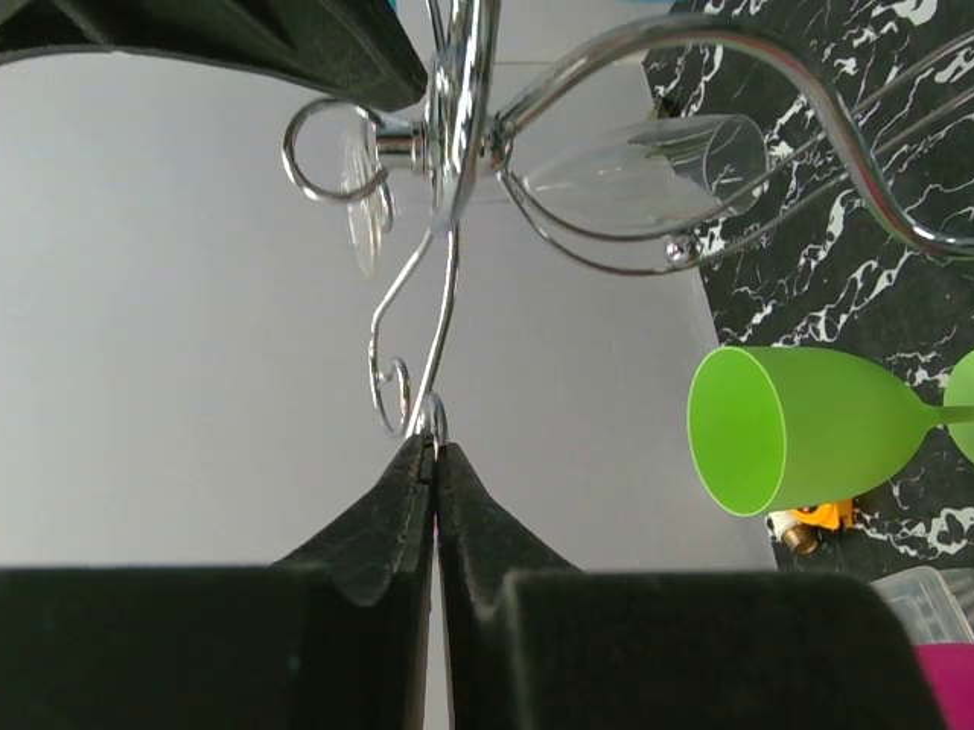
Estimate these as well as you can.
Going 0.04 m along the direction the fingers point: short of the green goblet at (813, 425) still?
yes
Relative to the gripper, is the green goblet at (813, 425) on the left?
no
